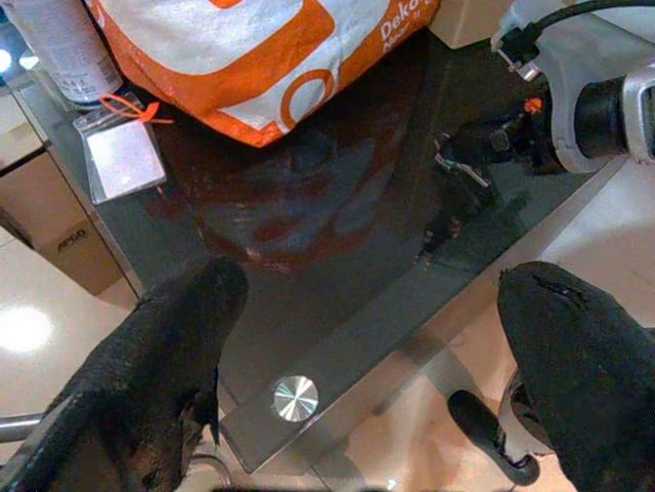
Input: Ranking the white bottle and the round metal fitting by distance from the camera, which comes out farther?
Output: the white bottle
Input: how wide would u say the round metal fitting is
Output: 29 millimeters
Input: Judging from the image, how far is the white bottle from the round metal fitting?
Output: 333 millimeters
